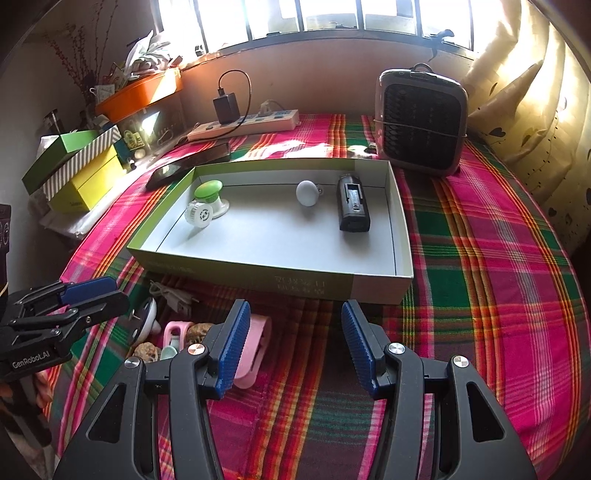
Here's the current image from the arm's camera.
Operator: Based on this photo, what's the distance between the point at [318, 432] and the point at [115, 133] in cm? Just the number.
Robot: 59.7
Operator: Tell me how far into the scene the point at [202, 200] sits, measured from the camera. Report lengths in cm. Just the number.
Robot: 22.6
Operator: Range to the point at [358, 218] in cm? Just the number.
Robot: 18.4
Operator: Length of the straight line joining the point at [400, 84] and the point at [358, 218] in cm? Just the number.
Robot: 17.0
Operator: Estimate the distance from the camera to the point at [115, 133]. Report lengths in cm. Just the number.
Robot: 33.9
